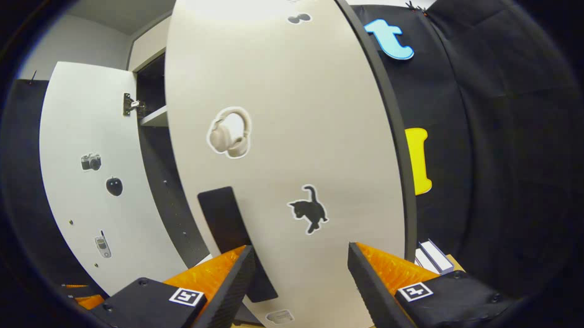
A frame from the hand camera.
(1) What distance separates the spot at (423, 222) from the camera?
Solution: 0.636 metres
(2) How far is the spot at (156, 224) from where the picture was taken?
Solution: 0.345 metres
(3) What is the depth value of the spot at (154, 187)?
Solution: 0.375 metres
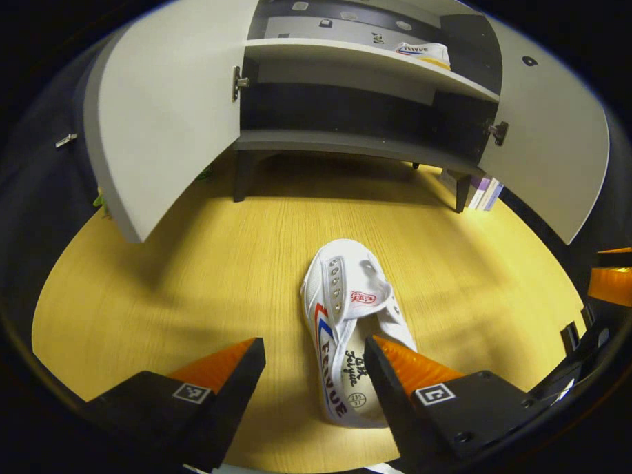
(4) What distance separates the spot at (230, 297) from the camera?
Solution: 0.222 metres
(5) How far is the spot at (341, 339) from where the picture was taken?
Solution: 0.160 metres
(6) What is the depth value of the spot at (134, 192)?
Solution: 0.094 metres
